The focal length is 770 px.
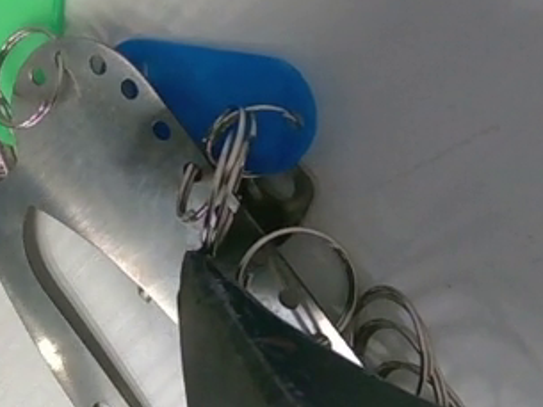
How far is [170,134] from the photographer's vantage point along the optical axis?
152 millimetres

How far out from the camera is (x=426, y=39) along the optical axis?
0.134m

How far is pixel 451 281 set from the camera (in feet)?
0.478

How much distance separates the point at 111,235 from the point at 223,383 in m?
0.067

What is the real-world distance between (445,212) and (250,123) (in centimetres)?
3.7

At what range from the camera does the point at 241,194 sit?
15.4 centimetres

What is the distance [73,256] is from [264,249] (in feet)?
0.174

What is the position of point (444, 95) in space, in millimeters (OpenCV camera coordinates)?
(27, -18, 135)

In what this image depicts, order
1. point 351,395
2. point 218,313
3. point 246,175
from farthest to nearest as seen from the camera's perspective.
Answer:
1. point 246,175
2. point 218,313
3. point 351,395

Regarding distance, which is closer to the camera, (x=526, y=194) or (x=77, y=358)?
(x=526, y=194)

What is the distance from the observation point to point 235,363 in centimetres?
9.4

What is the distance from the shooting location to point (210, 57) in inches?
5.84

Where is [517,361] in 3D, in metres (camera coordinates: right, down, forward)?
(0.041, 0.027, 0.146)

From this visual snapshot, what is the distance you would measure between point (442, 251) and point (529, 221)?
1.5 centimetres

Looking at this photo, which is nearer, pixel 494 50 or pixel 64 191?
pixel 494 50

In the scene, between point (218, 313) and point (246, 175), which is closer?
point (218, 313)

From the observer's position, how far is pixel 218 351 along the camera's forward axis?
10.5 centimetres

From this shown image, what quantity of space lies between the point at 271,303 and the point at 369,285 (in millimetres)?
18

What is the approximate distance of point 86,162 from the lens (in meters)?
0.158

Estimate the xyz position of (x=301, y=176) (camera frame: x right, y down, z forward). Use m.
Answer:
(0.005, -0.005, 0.150)

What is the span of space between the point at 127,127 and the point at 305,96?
36 mm

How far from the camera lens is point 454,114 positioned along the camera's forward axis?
0.445ft

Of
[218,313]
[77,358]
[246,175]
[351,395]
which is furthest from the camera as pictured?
[77,358]
